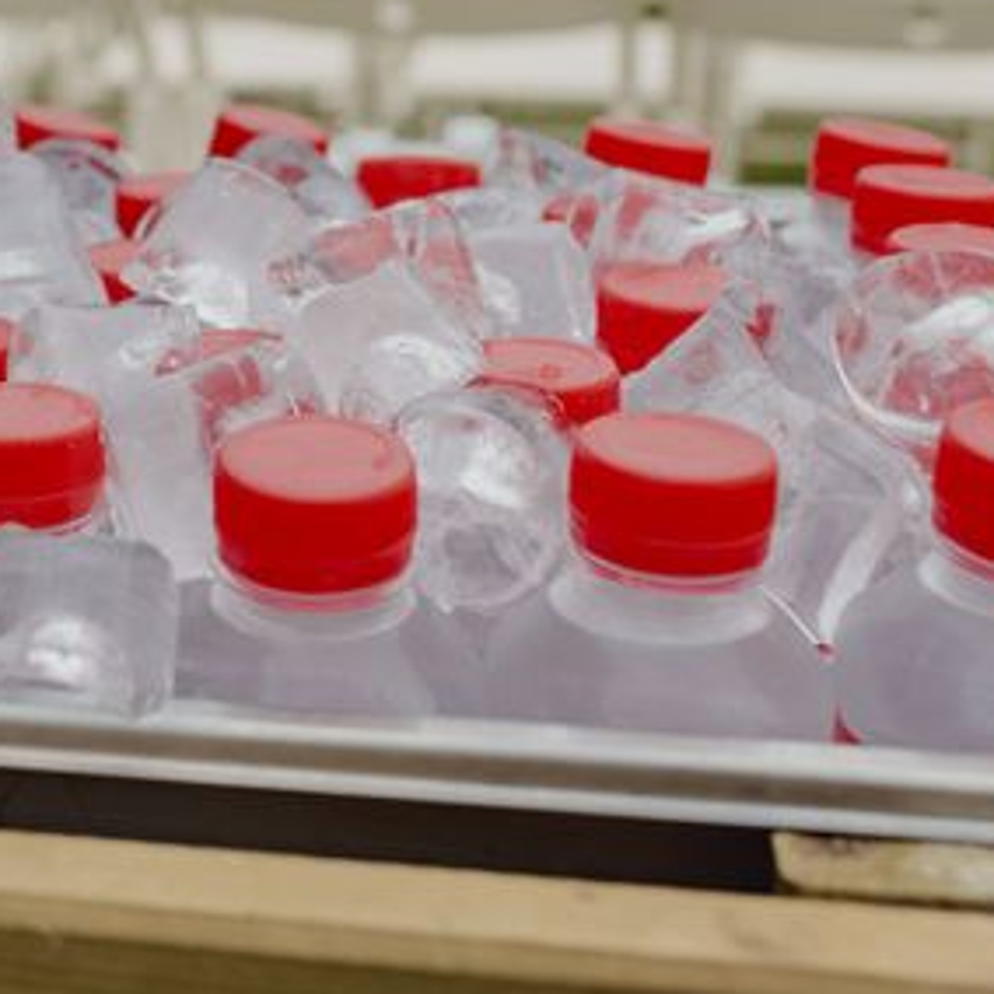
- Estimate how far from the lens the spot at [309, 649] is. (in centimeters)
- 48.0 centimeters
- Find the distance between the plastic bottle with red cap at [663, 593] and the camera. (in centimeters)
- 46.8 centimeters
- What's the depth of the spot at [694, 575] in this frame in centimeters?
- 46.3 centimeters
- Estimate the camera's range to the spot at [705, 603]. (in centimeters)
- 47.1 centimeters
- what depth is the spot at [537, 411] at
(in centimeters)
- 50.5 centimeters
